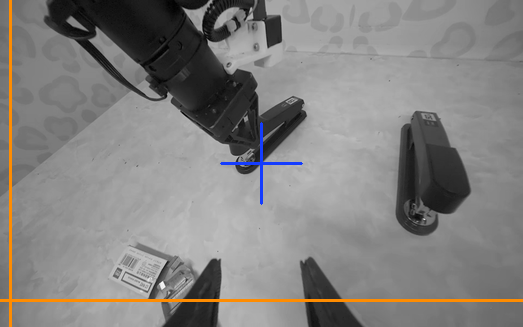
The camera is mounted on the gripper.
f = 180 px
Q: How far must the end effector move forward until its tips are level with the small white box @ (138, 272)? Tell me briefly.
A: Looks like 3.3 inches.
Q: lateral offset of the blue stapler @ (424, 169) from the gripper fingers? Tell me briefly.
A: 6.5 inches to the right to line up with the blue stapler @ (424, 169).
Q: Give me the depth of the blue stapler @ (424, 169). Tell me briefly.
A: Maybe 7.2 inches.
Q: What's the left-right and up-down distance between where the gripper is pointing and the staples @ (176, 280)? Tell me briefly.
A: Roughly 3.9 inches to the left and 5.1 inches down.
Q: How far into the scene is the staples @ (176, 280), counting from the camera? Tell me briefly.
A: The staples @ (176, 280) sits about 8.7 inches away.
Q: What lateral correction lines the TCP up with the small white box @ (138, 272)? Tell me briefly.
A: 5.8 inches to the left or so.
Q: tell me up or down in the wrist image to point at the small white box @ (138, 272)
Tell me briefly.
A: That's a move down.
